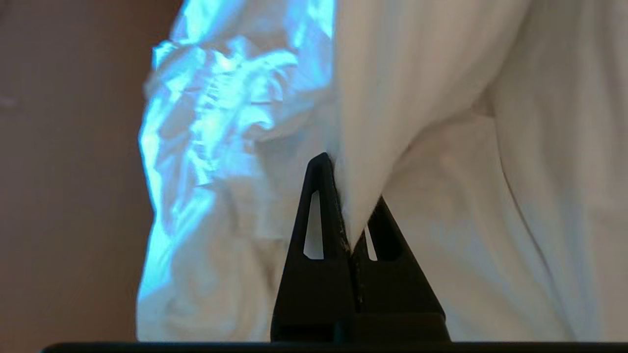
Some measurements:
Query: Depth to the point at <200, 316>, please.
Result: 315 millimeters
